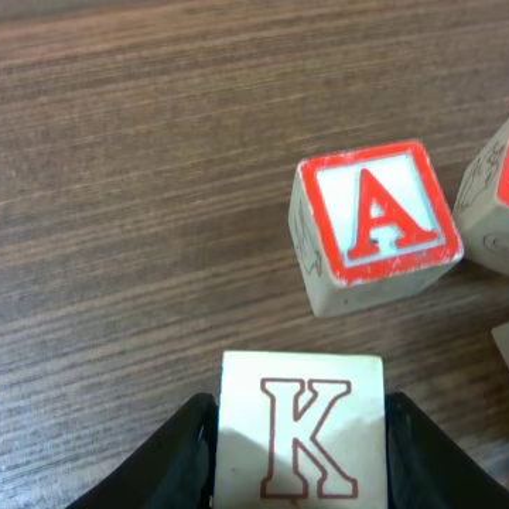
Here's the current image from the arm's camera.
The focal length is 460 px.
The physical width of the red marking at (446, 253) comes out to 1.1 inches.
The depth at the red marking at (446, 253) is 3.7 inches.
